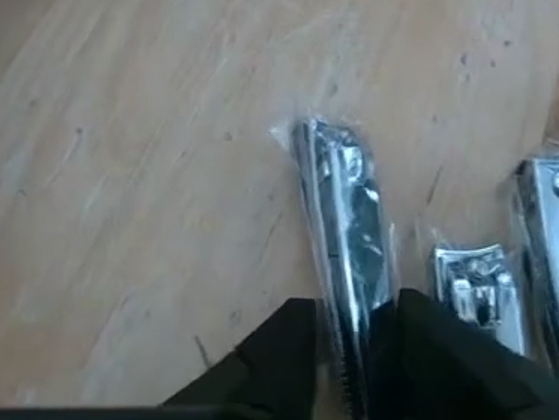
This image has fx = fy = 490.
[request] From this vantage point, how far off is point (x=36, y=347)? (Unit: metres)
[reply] 0.103m
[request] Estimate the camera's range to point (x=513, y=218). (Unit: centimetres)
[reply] 10.1cm
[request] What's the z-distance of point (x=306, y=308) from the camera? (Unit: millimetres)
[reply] 94mm
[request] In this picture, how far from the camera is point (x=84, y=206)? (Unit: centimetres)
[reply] 10.9cm
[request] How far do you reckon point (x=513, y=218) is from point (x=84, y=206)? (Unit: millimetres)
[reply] 93mm
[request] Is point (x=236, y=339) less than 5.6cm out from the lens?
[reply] No
